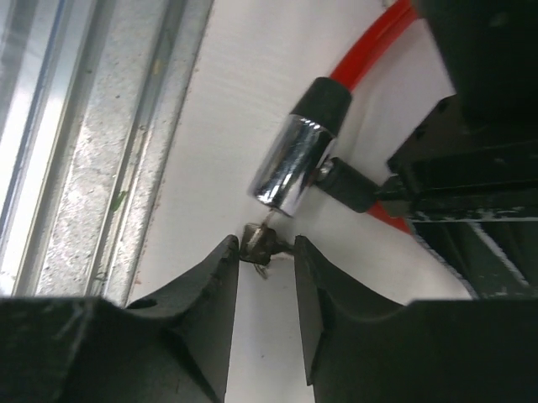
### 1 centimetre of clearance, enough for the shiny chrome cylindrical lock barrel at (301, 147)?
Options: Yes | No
No

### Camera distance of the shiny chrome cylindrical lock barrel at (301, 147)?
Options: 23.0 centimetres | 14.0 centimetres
14.0 centimetres

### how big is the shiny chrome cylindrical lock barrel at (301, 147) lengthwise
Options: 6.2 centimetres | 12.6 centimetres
6.2 centimetres

